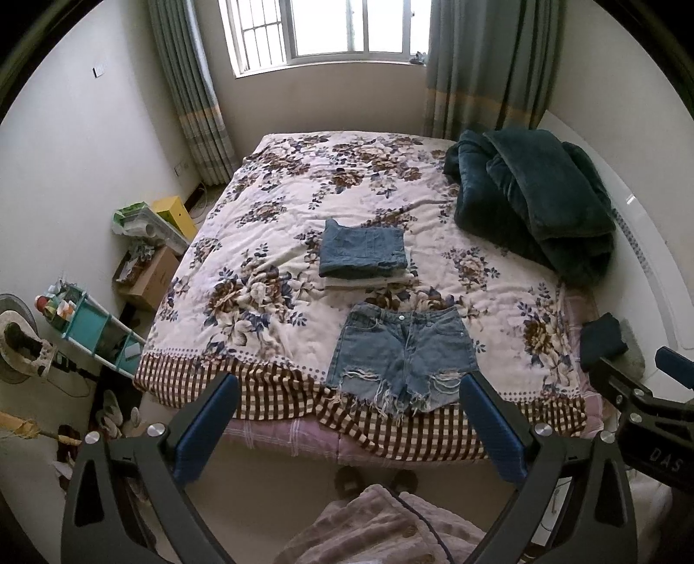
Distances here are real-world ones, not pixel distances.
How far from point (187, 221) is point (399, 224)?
156.6 centimetres

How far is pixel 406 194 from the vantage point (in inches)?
45.24

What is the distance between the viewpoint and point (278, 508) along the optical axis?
0.865 meters

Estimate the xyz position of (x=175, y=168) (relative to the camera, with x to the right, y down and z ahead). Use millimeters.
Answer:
(-1444, -1061, 1700)

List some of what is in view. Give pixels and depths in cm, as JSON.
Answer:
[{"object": "heaped dark teal blanket", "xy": [533, 203], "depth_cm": 78.0}, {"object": "pale blue frayed denim shorts", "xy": [401, 354], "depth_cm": 75.3}, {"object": "wide bed", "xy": [277, 242], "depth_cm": 101.6}]

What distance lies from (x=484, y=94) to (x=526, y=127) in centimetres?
38.0

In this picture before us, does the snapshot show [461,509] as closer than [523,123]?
Yes

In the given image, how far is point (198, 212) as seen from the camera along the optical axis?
1971mm

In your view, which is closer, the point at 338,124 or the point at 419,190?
the point at 419,190

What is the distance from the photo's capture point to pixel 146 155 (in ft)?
4.406

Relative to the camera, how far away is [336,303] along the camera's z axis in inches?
33.95

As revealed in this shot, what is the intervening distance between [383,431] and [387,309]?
381 millimetres

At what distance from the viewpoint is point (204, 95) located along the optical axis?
1354mm

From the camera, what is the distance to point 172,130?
4.989 ft

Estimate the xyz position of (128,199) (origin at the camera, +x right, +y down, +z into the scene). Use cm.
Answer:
(-153.4, -67.2, 130.2)

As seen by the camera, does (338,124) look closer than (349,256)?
No

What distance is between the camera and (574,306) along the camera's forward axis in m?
0.807

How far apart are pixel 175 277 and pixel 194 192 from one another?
1.455 meters
